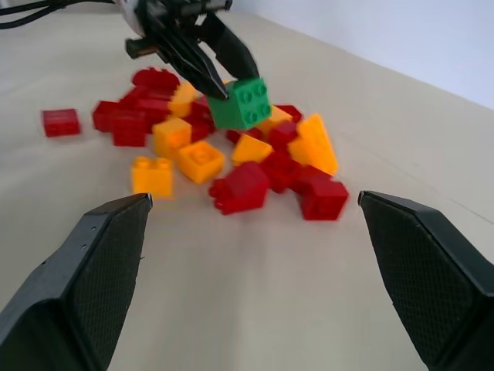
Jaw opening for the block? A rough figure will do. ~5 cm
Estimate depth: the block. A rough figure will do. ~24 cm
